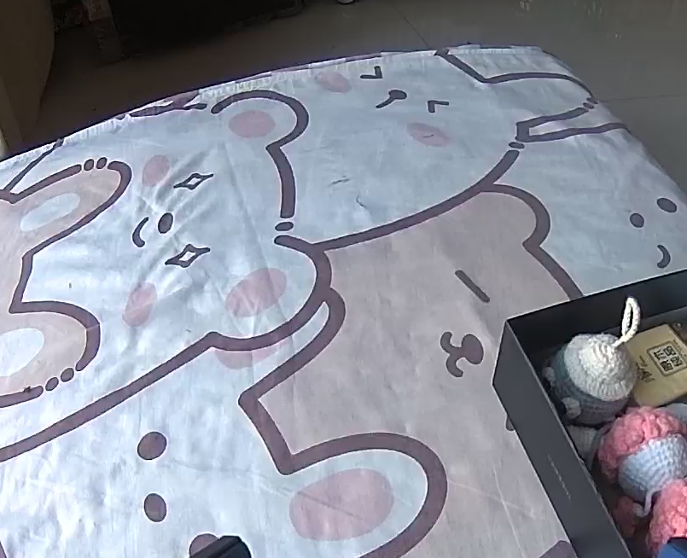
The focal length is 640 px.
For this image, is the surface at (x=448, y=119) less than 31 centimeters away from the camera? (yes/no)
No
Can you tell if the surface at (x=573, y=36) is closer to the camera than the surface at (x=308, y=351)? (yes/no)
No
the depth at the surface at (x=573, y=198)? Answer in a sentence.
Measured from the camera, the surface at (x=573, y=198) is 52.3 centimeters away.
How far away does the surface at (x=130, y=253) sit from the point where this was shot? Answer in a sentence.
Seen from the camera, the surface at (x=130, y=253) lies at a depth of 52.7 centimeters.
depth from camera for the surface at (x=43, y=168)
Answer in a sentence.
The image puts the surface at (x=43, y=168) at a depth of 63.2 centimeters.
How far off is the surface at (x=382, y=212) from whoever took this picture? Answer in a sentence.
Along the camera's viewing axis, the surface at (x=382, y=212) is 52.4 centimeters out.
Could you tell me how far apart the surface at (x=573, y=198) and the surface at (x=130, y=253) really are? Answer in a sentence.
The direct distance between the surface at (x=573, y=198) and the surface at (x=130, y=253) works out to 38.1 centimeters.
